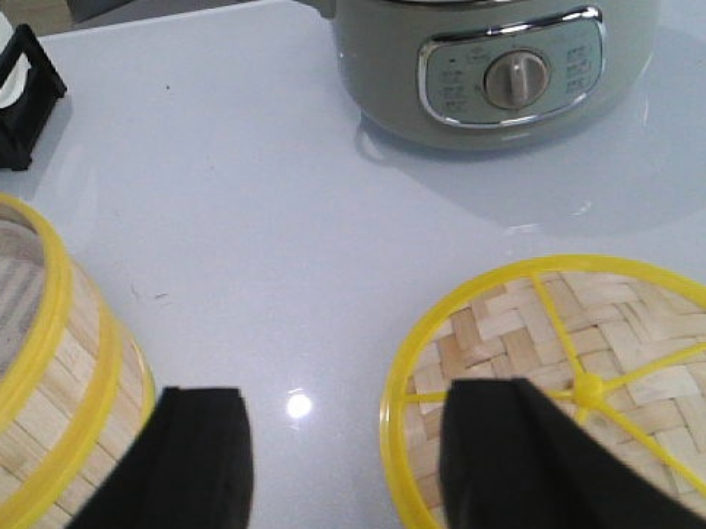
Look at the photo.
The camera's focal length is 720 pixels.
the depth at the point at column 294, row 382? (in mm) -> About 455 millimeters
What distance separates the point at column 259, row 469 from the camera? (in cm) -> About 42.2 centimeters
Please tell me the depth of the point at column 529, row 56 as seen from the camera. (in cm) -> About 45.5 centimeters
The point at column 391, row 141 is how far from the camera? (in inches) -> About 22.9 inches
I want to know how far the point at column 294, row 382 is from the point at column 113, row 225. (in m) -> About 0.225 meters
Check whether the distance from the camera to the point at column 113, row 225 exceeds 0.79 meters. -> Nope
